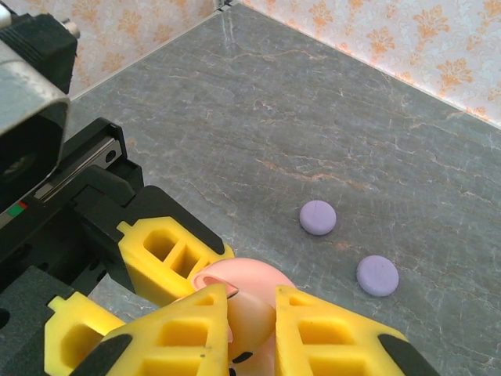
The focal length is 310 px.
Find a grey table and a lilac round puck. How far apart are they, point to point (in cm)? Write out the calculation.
Grey table: pixel (391, 117), depth: about 52.6 cm
Lilac round puck: pixel (318, 217), depth: about 41.4 cm
Offset across the image: about 22.0 cm
Depth offset = 52.6 - 41.4 = 11.2 cm
Straight-line distance = sqrt(offset across the image^2 + depth offset^2) = sqrt(22.0^2 + 11.2^2) = 24.7 cm
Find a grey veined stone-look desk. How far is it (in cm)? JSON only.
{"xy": [329, 117], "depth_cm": 53.1}
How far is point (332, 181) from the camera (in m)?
0.463
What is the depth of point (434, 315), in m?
0.360
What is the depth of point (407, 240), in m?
0.409
